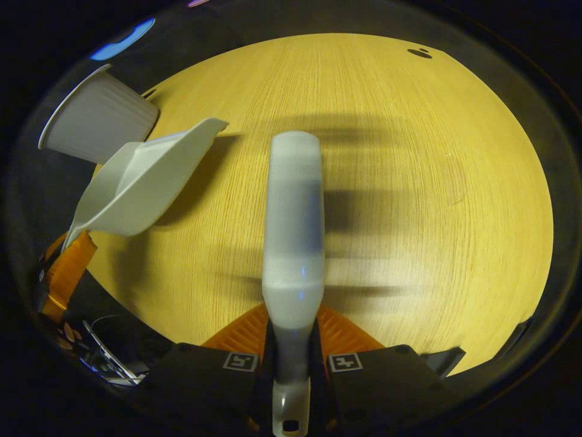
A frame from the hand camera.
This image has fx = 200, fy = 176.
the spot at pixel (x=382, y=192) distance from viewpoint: 16.5 centimeters
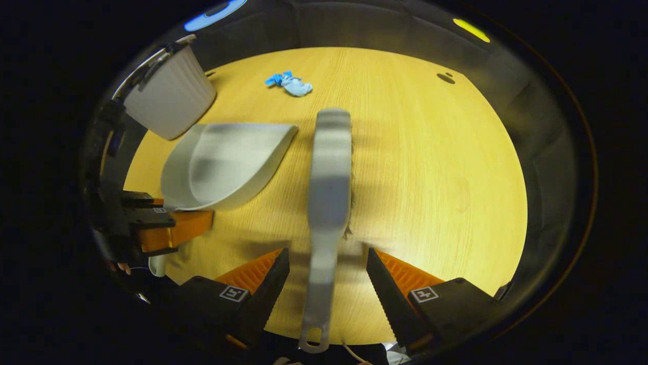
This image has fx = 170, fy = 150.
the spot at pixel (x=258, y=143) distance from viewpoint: 20.0 centimeters
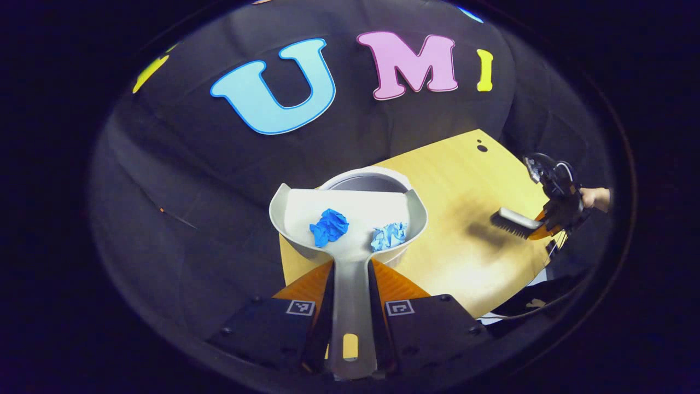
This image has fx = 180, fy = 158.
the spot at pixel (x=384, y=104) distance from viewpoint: 47.3 centimeters
